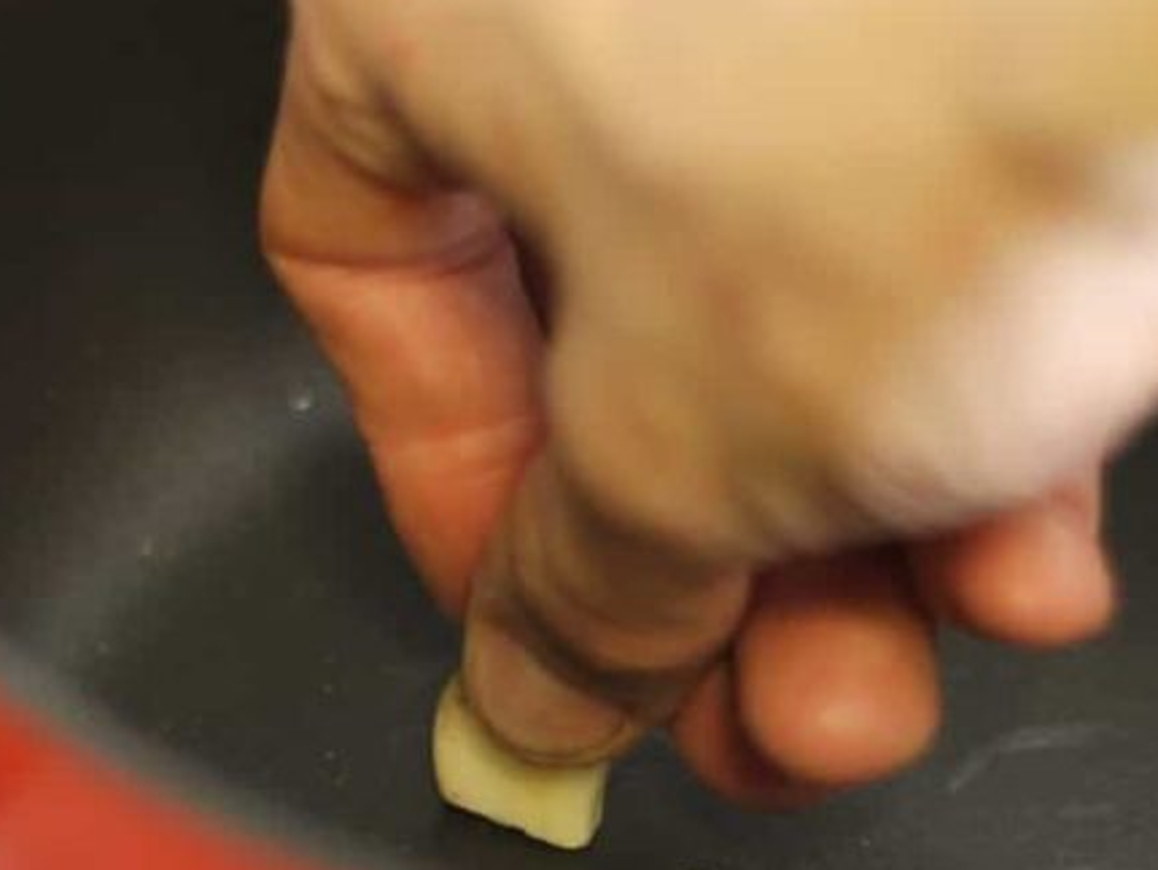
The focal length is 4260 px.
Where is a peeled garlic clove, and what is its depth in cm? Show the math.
Pixel: (513, 779)
Opposite edges: (432, 731), (593, 830)
Apparent span = √((593 - 432)² + (830 - 731)²) = 189 px
True span ≈ 1.8 cm
Distance = focal length · true span / apparent span = 4260 · 1.8 / 189 = 40.6 cm
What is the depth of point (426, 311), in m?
0.373
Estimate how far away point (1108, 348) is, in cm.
27.8
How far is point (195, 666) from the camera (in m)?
0.445
